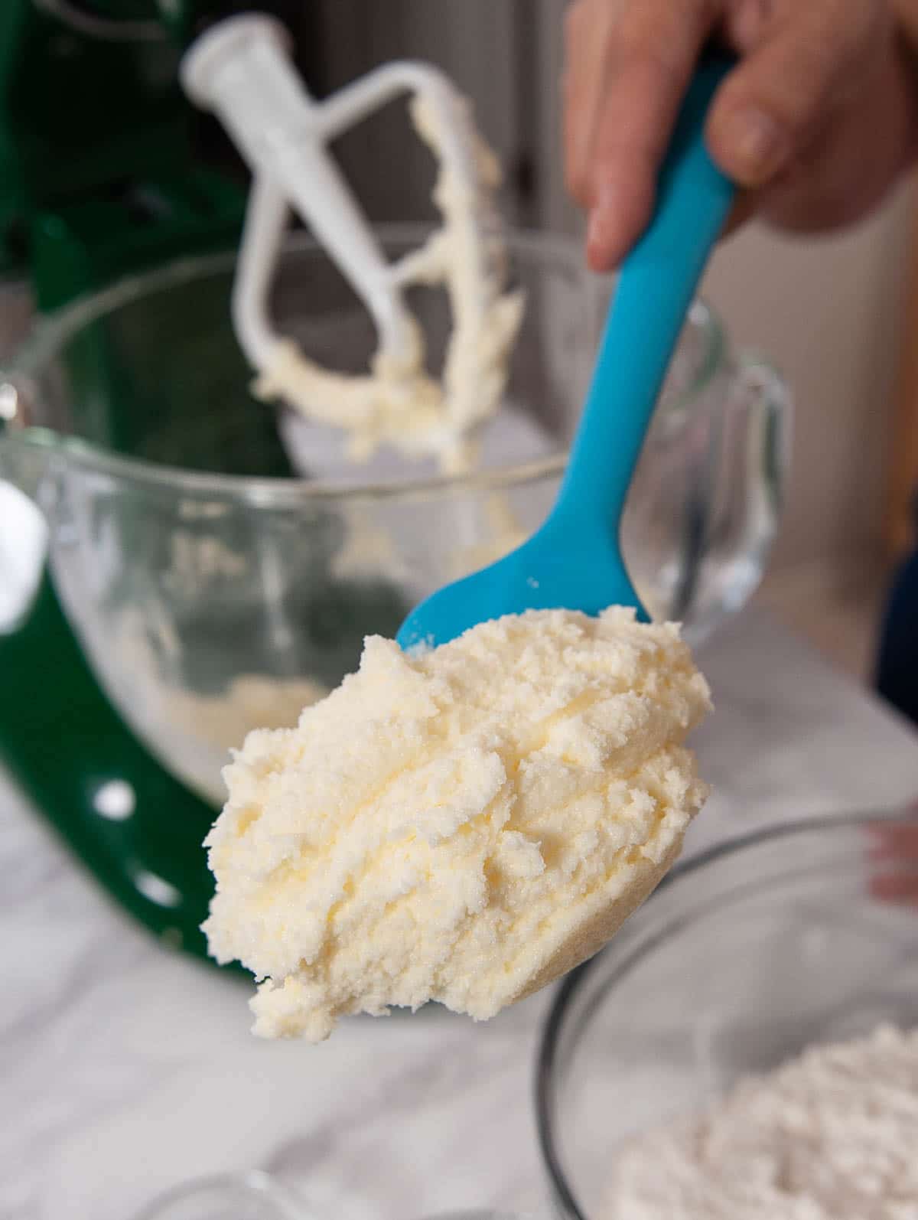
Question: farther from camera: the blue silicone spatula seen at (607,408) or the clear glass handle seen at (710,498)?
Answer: The clear glass handle is the farther one.

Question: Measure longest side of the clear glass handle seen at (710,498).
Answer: About 9.7 centimeters, I think.

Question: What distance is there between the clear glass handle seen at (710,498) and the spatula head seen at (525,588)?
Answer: About 21.7 centimeters.

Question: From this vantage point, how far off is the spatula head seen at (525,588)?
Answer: Approximately 49.2 centimeters.

